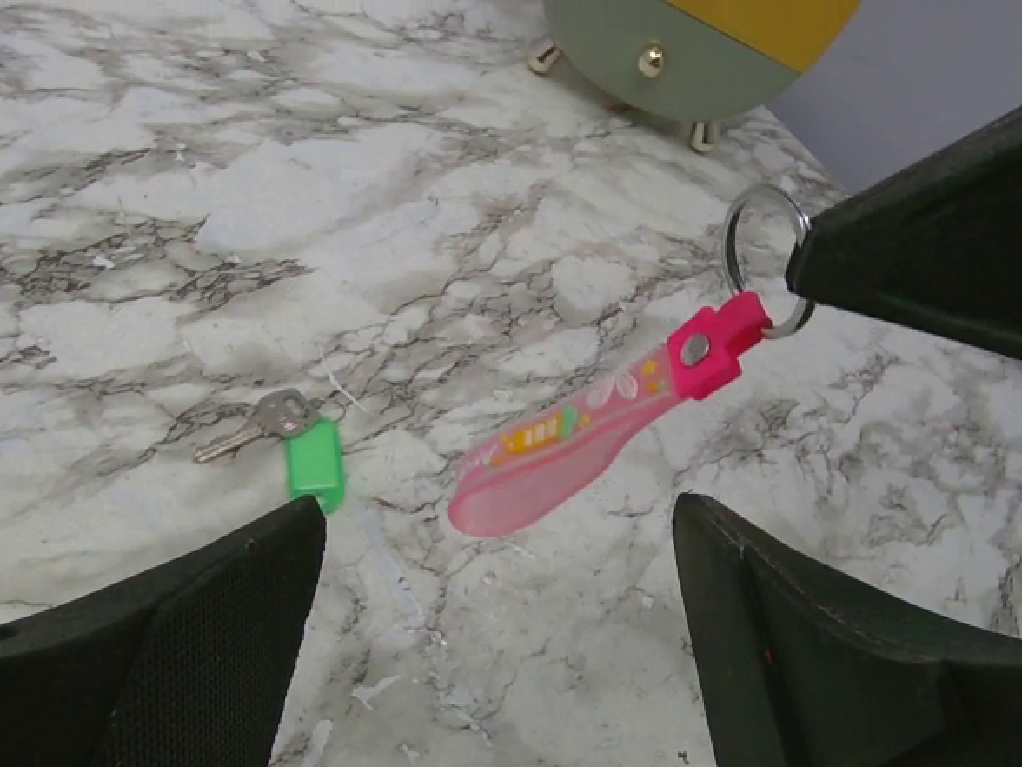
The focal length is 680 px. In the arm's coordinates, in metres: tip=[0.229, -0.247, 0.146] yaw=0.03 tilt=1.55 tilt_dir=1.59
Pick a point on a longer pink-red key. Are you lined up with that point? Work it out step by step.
Longer pink-red key: pixel (569, 444)
Where the gripper would land if it went straight down: (373, 691)
Gap right in the image ≈ 0.018 m
Gap up in the image ≈ 0.021 m
Image right, in the arm's axes = (cos(yaw), sin(yaw)) = (cos(0.03), sin(0.03)) = (1.000, 0.030)
Image up, in the arm's axes = (-sin(yaw), cos(yaw)) = (-0.030, 1.000)
Move = gap right × image right + gap up × image up = 0.018 × (1.000, 0.030) + 0.021 × (-0.030, 1.000) = (0.017, 0.022) m
New position = tip + move = (0.229, -0.247) + (0.017, 0.022) = (0.246, -0.225) m
Length of the move = √(0.017² + 0.022²) = 0.028 m
Lined up (within 0.02 m)? 0.028 ≥ 0.02, so no
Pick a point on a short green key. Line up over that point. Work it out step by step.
Short green key: pixel (311, 463)
Where the gripper would land if it went straight down: (373, 691)
Gap right in the image ≈ -0.038 m
Gap up in the image ≈ 0.086 m
Image right, in the arm's axes = (cos(yaw), sin(yaw)) = (cos(0.03), sin(0.03)) = (1.000, 0.030)
Image up, in the arm's axes = (-sin(yaw), cos(yaw)) = (-0.030, 1.000)
Move = gap right × image right + gap up × image up = -0.038 × (1.000, 0.030) + 0.086 × (-0.030, 1.000) = (-0.041, 0.085) m
New position = tip + move = (0.229, -0.247) + (-0.041, 0.085) = (0.188, -0.162) m
Length of the move = √((-0.041)² + 0.085²) = 0.094 m
Lined up already (within 0.02 m)? 0.094 ≥ 0.02, so no
